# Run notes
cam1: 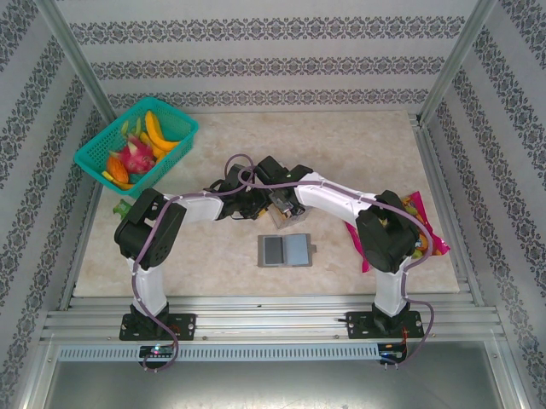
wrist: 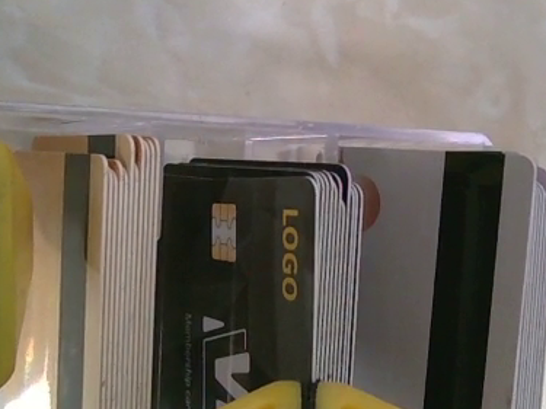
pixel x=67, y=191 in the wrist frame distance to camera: 10.8 cm
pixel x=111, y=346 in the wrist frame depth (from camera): 10.3 cm
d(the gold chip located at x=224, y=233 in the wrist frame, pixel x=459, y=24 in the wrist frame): 12.2 cm
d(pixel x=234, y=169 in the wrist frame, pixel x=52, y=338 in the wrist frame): 4.7 cm
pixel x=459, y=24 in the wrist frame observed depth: 18.5 cm
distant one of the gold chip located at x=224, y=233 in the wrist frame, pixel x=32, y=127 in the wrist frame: pixel x=32, y=127 in the wrist frame
